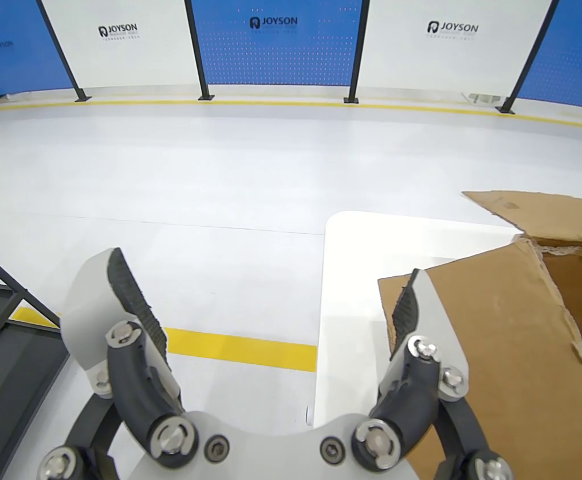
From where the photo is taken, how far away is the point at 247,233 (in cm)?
145.5

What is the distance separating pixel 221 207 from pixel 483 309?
1512 millimetres

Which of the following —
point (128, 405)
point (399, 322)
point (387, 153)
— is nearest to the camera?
point (128, 405)

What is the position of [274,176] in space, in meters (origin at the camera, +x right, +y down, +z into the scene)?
(-0.108, -0.413, 1.829)

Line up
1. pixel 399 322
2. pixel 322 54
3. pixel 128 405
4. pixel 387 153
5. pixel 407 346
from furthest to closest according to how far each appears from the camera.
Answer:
1. pixel 322 54
2. pixel 387 153
3. pixel 399 322
4. pixel 407 346
5. pixel 128 405

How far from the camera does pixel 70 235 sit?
1392 millimetres

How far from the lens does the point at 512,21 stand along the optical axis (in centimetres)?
227.4

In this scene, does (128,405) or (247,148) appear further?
(247,148)

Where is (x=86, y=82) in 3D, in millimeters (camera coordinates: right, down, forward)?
(-2187, -1708, 2794)

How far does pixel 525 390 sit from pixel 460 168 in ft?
7.079

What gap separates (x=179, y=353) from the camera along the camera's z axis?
3.233 ft

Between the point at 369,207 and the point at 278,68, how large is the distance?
1.833 m

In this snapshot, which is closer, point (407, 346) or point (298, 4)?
point (407, 346)

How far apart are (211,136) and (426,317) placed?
2.400 meters

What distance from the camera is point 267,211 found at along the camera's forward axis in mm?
1581

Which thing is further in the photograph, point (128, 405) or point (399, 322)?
point (399, 322)

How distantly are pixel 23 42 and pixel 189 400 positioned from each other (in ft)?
12.882

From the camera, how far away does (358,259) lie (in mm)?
416

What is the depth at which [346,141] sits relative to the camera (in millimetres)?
2195

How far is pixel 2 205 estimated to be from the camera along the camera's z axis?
1557mm

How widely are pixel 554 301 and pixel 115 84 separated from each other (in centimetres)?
372.4

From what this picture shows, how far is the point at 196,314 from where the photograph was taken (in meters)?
1.106

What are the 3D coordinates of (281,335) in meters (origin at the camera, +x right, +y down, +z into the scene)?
(-0.037, 0.380, 1.066)
